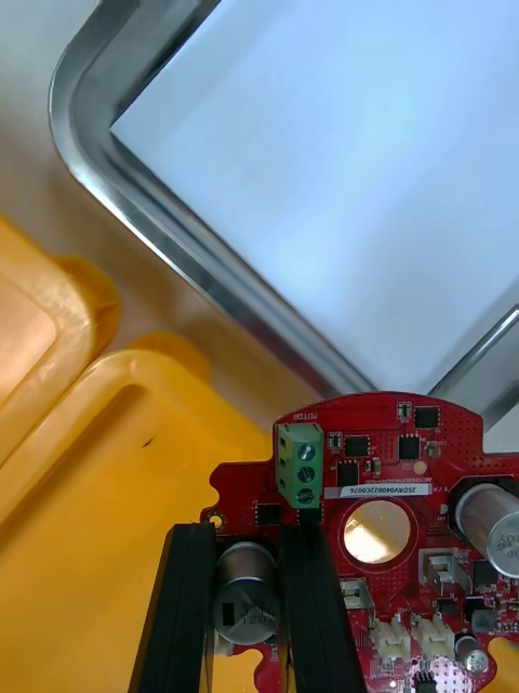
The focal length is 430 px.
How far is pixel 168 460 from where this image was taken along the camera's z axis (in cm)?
24.2

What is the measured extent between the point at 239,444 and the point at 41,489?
0.144 metres

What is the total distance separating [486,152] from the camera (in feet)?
0.689

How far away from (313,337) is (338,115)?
0.109 meters

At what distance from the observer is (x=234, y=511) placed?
4.31 inches

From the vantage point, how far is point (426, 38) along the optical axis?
0.199 m

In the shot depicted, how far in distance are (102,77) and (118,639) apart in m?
0.317

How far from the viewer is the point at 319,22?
7.71 inches

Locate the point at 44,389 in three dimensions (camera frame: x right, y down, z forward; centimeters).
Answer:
(-8.0, 2.1, 16.5)

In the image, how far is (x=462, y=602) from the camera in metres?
0.116

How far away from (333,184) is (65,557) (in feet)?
0.861

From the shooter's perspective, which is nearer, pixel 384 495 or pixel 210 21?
pixel 384 495

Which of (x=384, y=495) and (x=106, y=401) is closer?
(x=384, y=495)

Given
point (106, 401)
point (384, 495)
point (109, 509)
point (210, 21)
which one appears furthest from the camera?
point (109, 509)

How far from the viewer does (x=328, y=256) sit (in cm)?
21.9

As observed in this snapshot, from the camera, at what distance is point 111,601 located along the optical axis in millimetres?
261

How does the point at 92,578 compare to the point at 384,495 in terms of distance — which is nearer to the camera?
the point at 384,495

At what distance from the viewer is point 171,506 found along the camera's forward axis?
0.248m

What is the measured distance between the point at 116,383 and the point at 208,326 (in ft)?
0.238

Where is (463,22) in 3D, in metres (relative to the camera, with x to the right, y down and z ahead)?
(0.101, -0.147, 0.197)

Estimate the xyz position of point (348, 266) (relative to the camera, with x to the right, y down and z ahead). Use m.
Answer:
(0.051, -0.036, 0.220)

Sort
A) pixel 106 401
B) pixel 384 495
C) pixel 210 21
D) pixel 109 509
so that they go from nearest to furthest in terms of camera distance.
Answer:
1. pixel 384 495
2. pixel 106 401
3. pixel 210 21
4. pixel 109 509

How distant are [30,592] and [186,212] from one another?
0.247 meters
